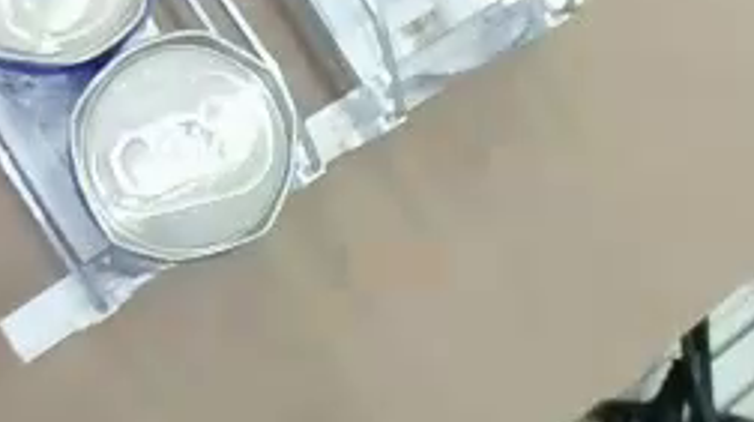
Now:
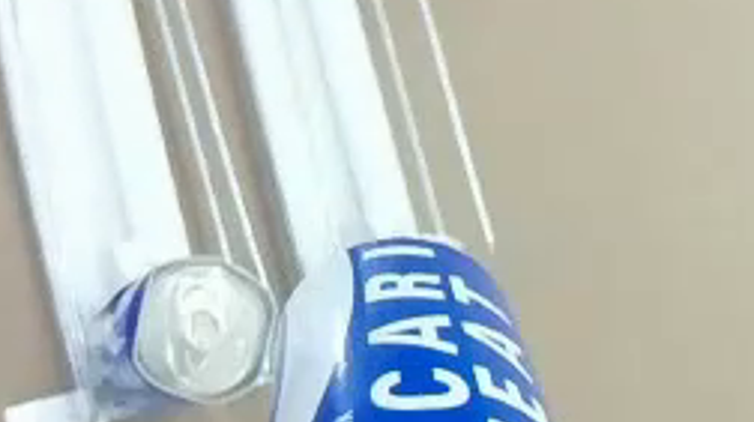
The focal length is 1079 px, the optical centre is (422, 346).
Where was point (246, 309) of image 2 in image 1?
[240, 90]
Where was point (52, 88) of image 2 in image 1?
out of view
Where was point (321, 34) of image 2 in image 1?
out of view
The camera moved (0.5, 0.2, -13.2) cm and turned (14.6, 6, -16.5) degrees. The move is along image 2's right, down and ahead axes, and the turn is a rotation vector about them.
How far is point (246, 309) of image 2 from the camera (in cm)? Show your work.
Same point in image 1: (240, 90)
Lens distortion: small
Without the rotation = (240, 90) rotated by (-14.6, -6, 16.5) degrees = (171, 307)
Parallax in x = 171 - 246 = -75 px
Pixels from centre = 171 - 422 = -251 px
Depth = (focal length * move right - pixels from centre * move ahead) / parallax = (1079 * 0.5 - (-251) * (-13.2)) / (-75) = (539.5 - 3313.2) / (-75) = -2773.7 / (-75) = 37.0 cm
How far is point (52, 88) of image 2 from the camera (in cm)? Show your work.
Same point in image 1: out of view, so can't triangulate
Depth ~ 47.9 cm
